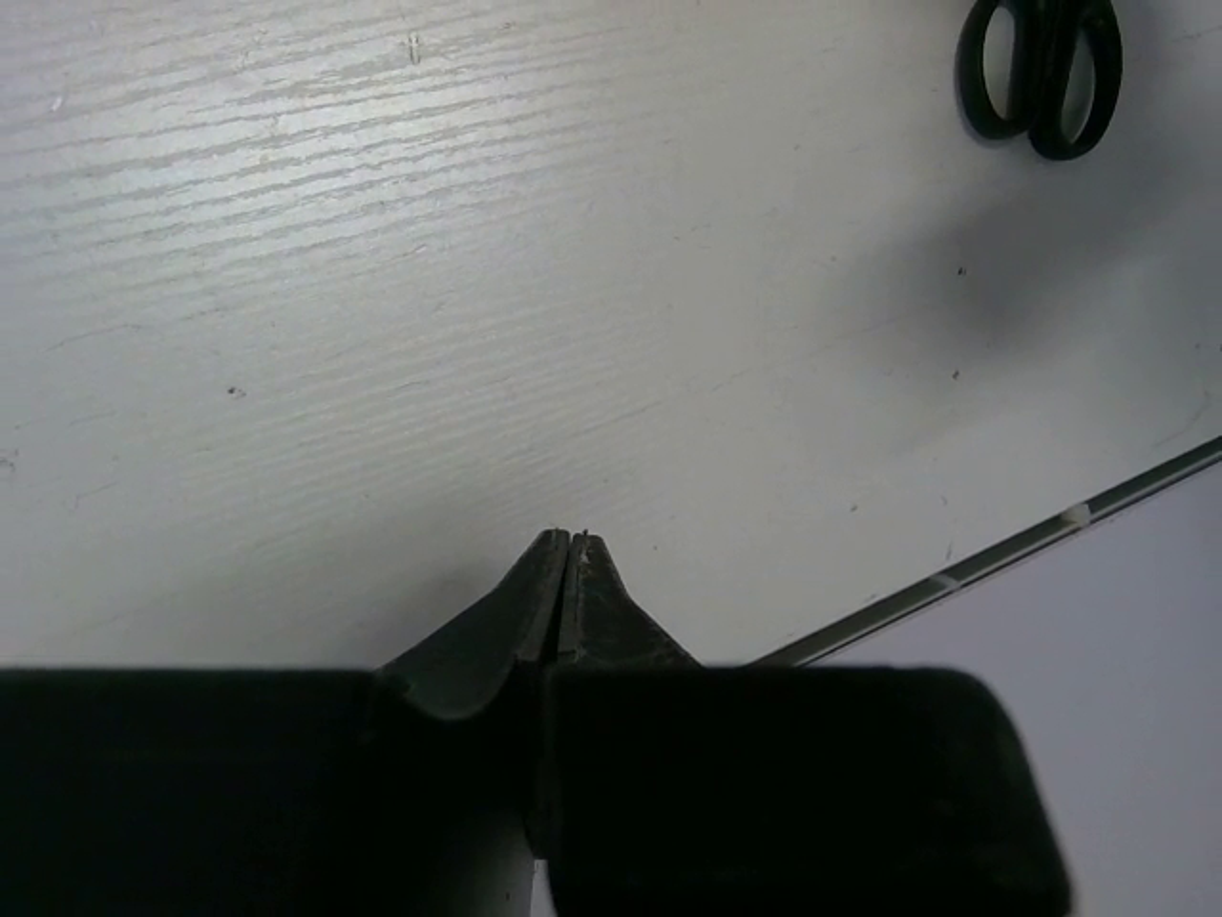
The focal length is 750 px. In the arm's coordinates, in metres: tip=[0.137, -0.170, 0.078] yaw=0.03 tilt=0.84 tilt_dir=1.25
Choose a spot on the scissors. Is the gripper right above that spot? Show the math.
Scissors: at (1039, 77)
Where the gripper would land: (493, 499)
Error right in the image ≈ 0.182 m
Error up in the image ≈ 0.135 m
Image right, in the arm's axes = (cos(yaw), sin(yaw)) = (cos(0.03), sin(0.03)) = (1.000, 0.030)
Image up, in the arm's axes = (-sin(yaw), cos(yaw)) = (-0.030, 1.000)
Move = error right × image right + error up × image up = 0.182 × (1.000, 0.030) + 0.135 × (-0.030, 1.000) = (0.178, 0.140) m
New position = tip + move = (0.137, -0.170) + (0.178, 0.140) = (0.315, -0.030) m
Length of the move = √(0.178² + 0.140²) = 0.226 m
Lined up (within 0.02 m)? 0.226 ≥ 0.02, so no
